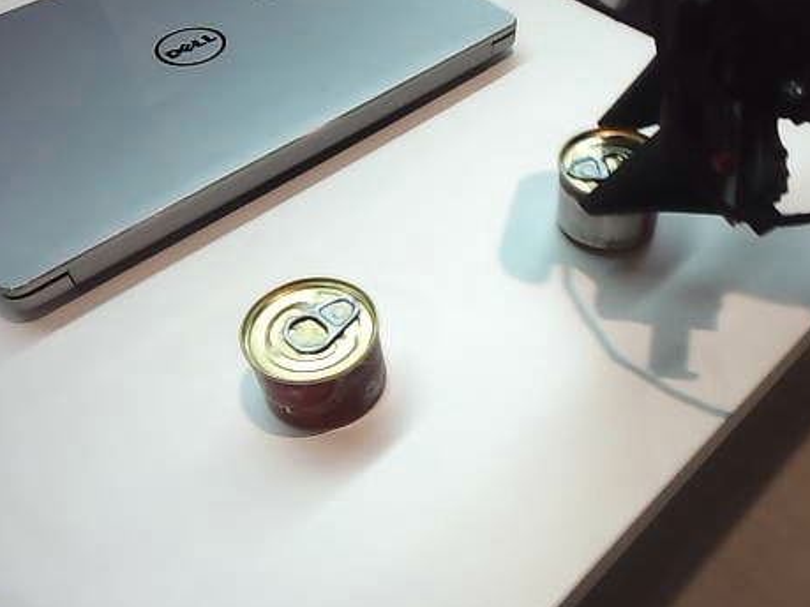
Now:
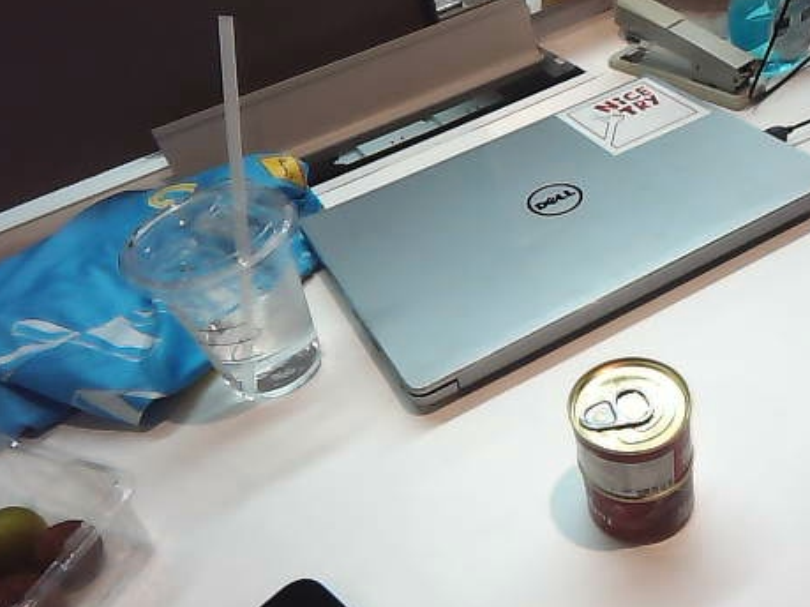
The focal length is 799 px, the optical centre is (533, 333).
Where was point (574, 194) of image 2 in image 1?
[215, 40]
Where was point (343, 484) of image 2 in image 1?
out of view
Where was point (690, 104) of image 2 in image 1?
out of view
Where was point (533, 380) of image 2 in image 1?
[178, 265]
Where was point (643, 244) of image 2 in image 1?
[302, 97]
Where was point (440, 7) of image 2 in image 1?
out of view
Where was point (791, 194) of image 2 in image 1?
[465, 41]
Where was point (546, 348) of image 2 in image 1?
[192, 227]
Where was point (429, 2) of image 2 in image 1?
out of view
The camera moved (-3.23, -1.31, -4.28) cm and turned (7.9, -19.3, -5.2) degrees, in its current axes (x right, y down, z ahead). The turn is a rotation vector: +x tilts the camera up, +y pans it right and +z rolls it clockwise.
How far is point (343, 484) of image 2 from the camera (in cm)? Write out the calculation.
Same point in image 1: out of view, so can't triangulate
Depth by eye: about 43.6 cm
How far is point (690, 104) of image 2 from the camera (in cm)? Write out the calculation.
Same point in image 1: out of view, so can't triangulate
Depth by eye: about 63.7 cm
